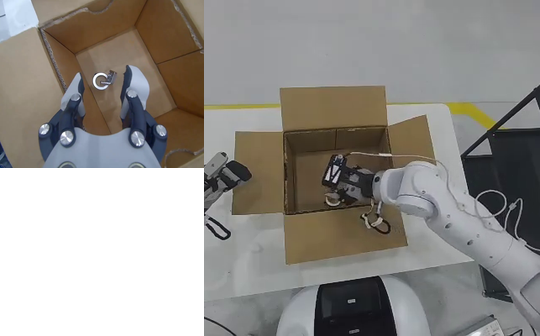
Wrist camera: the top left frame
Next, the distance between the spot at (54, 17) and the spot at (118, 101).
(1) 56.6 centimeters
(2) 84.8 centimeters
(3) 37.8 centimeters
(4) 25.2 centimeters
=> 4
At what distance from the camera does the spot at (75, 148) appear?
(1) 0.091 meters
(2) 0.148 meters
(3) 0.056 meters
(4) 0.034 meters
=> 3
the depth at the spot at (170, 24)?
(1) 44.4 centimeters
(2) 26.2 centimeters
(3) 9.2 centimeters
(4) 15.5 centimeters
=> 4
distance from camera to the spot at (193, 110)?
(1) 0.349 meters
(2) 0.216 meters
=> 2
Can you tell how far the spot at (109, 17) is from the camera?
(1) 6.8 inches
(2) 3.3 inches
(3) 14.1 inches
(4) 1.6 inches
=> 1
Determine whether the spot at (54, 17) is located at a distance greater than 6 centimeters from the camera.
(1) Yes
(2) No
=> 1
